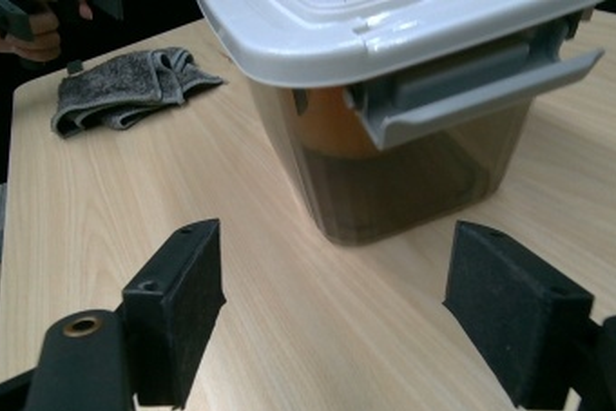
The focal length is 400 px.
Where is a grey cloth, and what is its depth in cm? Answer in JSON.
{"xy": [144, 82], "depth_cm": 41.2}
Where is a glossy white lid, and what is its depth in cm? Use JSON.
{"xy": [301, 42], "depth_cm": 14.0}
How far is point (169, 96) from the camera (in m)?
0.408
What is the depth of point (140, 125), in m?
0.404
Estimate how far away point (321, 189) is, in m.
0.212
